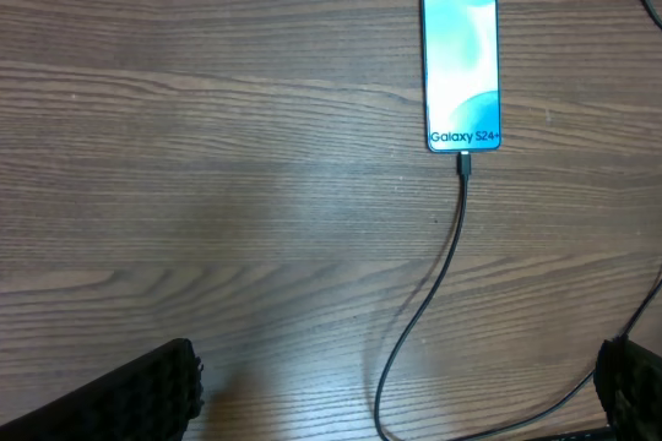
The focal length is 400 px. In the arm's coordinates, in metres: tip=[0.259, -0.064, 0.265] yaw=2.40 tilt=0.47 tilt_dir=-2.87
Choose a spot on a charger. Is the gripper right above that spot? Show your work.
Charger: at (462, 201)
Going straight down, the gripper lands at: (309, 239)
Offset right in the picture: about 0.145 m
Offset up in the picture: about 0.035 m
Picture right, in the arm's axes = (cos(yaw), sin(yaw)) = (cos(2.40), sin(2.40)) = (-0.737, 0.675)
Picture up, in the arm's axes = (-sin(yaw), cos(yaw)) = (-0.675, -0.737)
Move = offset right * picture right + offset up * picture up = 0.145 * (-0.737, 0.675) + 0.035 * (-0.675, -0.737) = (-0.130, 0.072) m
Goal = tip + move = (0.259, -0.064) + (-0.130, 0.072) = (0.129, 0.008) m
Length of the move = sqrt((-0.130)^2 + 0.072^2) = 0.149 m
Lined up (within 0.02 m)? 0.149 >= 0.02, so no
